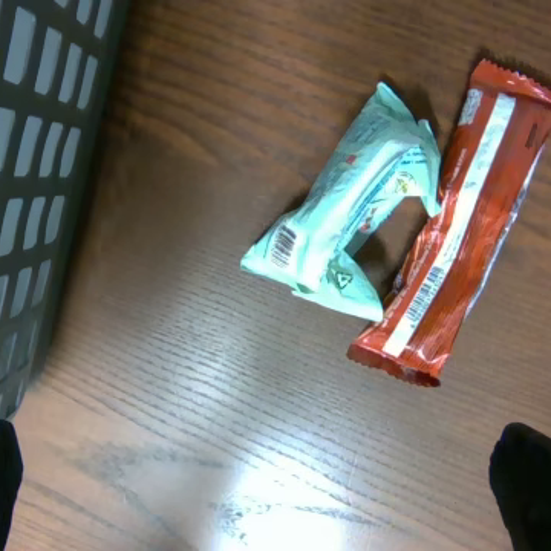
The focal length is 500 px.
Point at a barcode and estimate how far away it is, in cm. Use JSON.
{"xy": [283, 242], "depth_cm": 26.2}
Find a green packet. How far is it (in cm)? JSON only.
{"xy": [381, 167], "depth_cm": 23.9}
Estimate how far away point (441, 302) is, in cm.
25.9
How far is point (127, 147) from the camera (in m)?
0.30
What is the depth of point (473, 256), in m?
0.25
